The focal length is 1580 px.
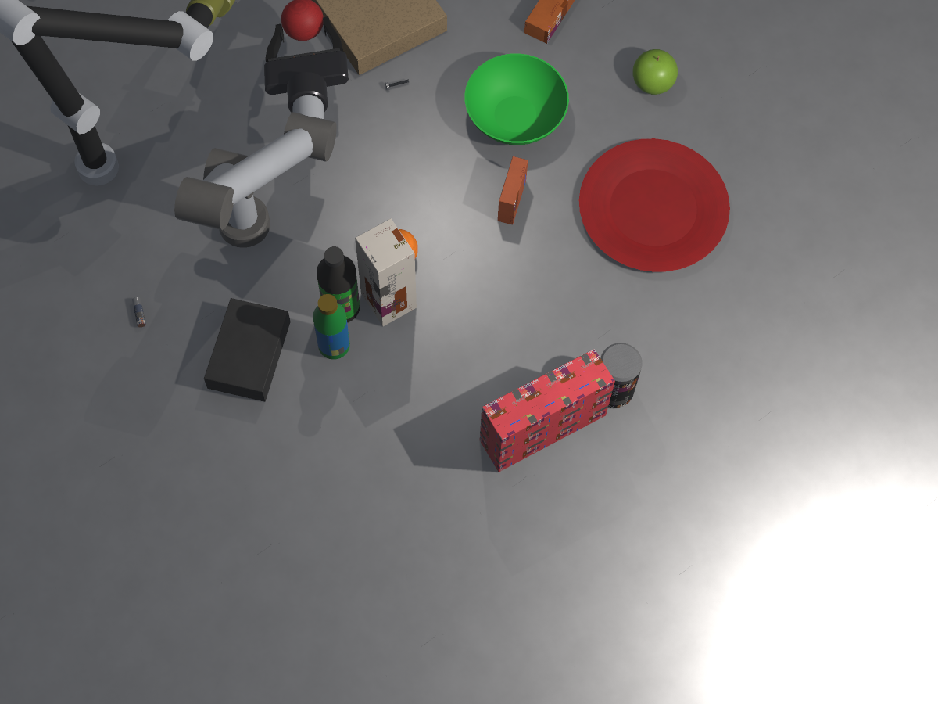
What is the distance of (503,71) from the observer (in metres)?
2.785

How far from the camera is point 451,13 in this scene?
286.8 cm

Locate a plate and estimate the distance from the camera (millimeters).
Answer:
(654, 205), 2714 millimeters

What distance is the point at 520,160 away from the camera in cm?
266.6

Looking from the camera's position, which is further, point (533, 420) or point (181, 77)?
point (181, 77)

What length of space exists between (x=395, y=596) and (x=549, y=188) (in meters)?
0.764

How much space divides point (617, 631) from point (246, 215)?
2.969ft

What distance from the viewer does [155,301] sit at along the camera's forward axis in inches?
103.63

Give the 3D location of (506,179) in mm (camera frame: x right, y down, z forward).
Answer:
(62, -290, 2651)

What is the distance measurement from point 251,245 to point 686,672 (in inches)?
39.47

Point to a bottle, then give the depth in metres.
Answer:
[331, 328], 2.486 metres

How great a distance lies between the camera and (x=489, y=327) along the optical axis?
262.3 centimetres

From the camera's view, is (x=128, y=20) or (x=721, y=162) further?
(x=721, y=162)

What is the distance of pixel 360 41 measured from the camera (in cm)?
278.3

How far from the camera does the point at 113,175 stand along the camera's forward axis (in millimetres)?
2713

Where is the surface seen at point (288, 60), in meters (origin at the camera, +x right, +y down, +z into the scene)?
(-0.306, -0.495, 2.683)

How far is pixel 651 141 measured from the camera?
108.29 inches

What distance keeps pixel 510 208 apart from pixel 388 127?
28.9cm

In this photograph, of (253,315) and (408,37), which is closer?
(253,315)
